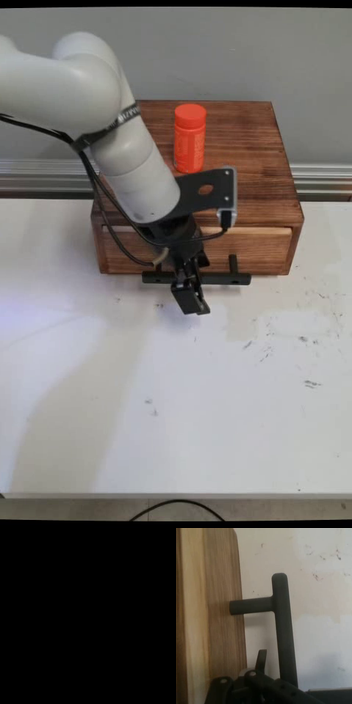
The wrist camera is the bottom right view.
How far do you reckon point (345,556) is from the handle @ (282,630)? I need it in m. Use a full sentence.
The actual distance between point (345,556) and the handle @ (282,630) is close to 0.134 m.
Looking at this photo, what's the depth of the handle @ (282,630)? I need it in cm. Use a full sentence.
Measured from the camera, the handle @ (282,630) is 19.6 cm away.
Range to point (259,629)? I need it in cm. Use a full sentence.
From the viewpoint of this photo, point (259,629) is 26.8 cm away.
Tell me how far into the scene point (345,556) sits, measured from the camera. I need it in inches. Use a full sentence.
From where the picture was taken, point (345,556) is about 10.3 in away.
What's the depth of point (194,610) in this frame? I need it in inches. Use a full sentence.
Along the camera's viewing axis, point (194,610) is 5.8 in out.
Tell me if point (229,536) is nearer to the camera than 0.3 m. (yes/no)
Yes.
